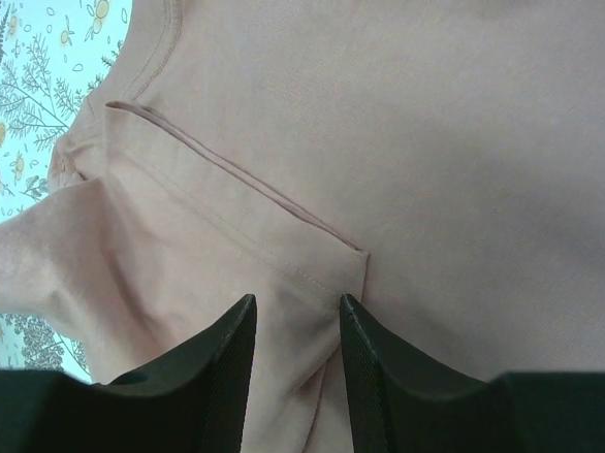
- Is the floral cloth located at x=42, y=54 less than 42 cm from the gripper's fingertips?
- yes
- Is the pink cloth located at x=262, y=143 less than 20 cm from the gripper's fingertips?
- yes
